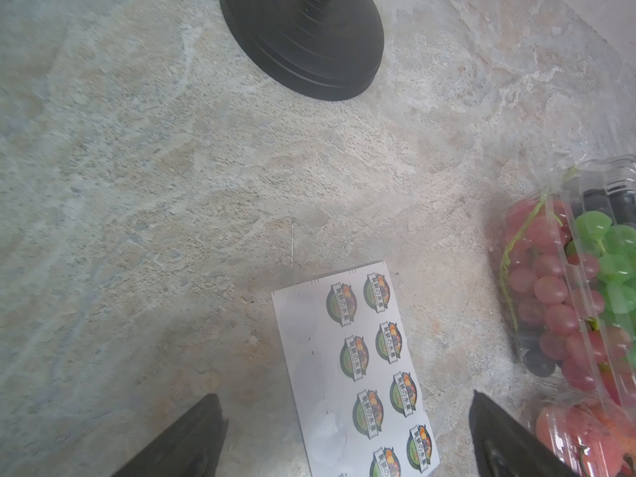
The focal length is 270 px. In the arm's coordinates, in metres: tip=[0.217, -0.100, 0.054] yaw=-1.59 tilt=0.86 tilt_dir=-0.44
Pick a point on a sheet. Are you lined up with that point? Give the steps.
Sheet: at (349, 363)
Where the gripper would land if it went straight down: (308, 382)
Gap right in the picture ≈ 0.023 m
Gap up in the picture ≈ 0.007 m
Picture right, in the arm's axes = (cos(yaw), sin(yaw)) = (cos(-1.59), sin(-1.59)) = (-0.019, -1.000)
Picture up, in the arm's axes = (-sin(yaw), cos(yaw)) = (1.000, -0.019)
Move = gap right × picture right + gap up × picture up = 0.023 × (-0.019, -1.000) + 0.007 × (1.000, -0.019) = (0.007, -0.023) m
Target = tip + move = (0.217, -0.100) + (0.007, -0.023) = (0.224, -0.123) m
Length of the move = √(0.007² + (-0.023)²) = 0.024 m
Lined up (within 0.02 m)? 0.024 ≥ 0.02, so no
